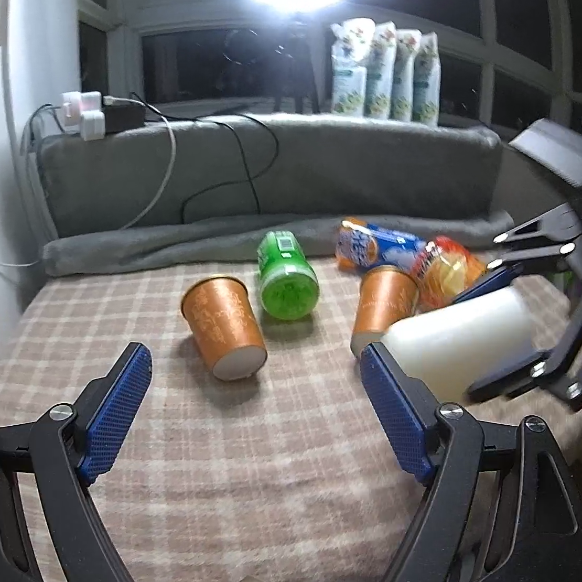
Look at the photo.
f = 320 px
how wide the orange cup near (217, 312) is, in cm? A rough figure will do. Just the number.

6

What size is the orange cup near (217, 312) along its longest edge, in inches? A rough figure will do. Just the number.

4

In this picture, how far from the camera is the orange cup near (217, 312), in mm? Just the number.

285

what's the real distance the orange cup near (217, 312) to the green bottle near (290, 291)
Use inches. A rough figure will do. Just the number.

4

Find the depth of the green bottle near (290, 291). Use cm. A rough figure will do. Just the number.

34

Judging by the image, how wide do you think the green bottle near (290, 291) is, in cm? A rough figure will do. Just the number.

6

